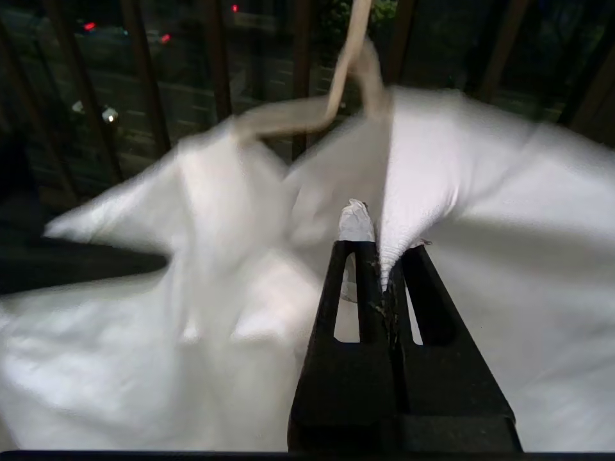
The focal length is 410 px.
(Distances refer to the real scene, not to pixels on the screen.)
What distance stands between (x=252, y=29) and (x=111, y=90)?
0.317m

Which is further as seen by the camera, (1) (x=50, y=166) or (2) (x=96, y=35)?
(1) (x=50, y=166)

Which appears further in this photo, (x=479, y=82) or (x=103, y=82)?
(x=103, y=82)

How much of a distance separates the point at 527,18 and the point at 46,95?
2.710ft

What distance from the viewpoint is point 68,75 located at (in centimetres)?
76.2

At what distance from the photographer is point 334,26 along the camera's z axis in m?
0.555

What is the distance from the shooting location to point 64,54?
732 millimetres

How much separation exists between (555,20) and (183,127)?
595 mm

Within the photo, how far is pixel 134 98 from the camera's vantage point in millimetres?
751

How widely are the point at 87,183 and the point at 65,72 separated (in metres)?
0.257

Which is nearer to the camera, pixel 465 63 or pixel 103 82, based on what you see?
pixel 465 63

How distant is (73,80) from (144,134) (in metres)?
0.143

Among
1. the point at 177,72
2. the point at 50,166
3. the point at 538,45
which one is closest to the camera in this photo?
the point at 538,45

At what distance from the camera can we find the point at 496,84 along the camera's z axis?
1.796 feet

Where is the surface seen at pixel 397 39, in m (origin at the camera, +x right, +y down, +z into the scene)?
(0.120, -0.255, 0.542)

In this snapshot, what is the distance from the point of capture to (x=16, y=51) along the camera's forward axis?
2.501 ft

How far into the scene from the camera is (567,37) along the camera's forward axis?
0.485 metres

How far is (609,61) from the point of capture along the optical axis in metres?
0.477

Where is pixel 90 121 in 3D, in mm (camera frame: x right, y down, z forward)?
(-413, -209, 820)

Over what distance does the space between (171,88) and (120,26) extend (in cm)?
11.1

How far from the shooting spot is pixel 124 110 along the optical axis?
0.777 metres

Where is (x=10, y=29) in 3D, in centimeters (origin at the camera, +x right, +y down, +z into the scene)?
(-50.1, -34.0, 73.6)

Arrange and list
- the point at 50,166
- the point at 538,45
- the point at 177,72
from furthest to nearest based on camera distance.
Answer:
the point at 50,166, the point at 177,72, the point at 538,45
